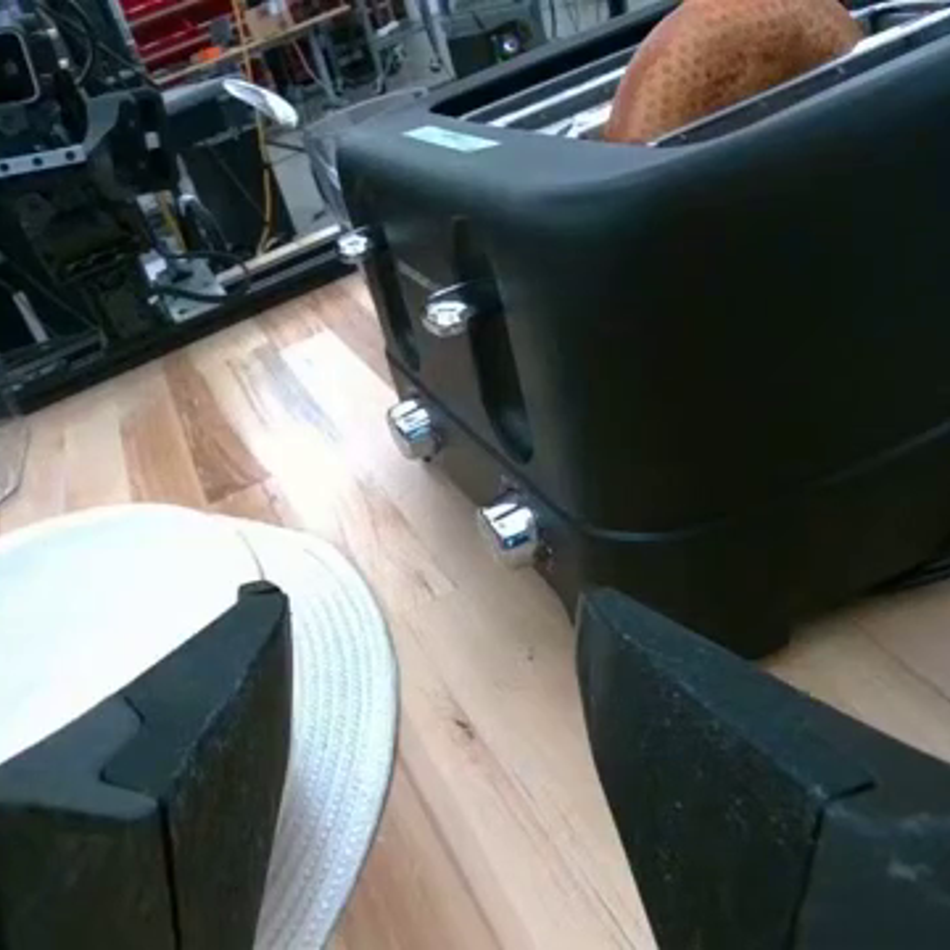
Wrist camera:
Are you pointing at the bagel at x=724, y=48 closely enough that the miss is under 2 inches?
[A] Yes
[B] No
B

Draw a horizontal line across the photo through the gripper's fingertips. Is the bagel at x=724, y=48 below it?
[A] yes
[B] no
B

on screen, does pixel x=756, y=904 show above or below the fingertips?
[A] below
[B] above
A

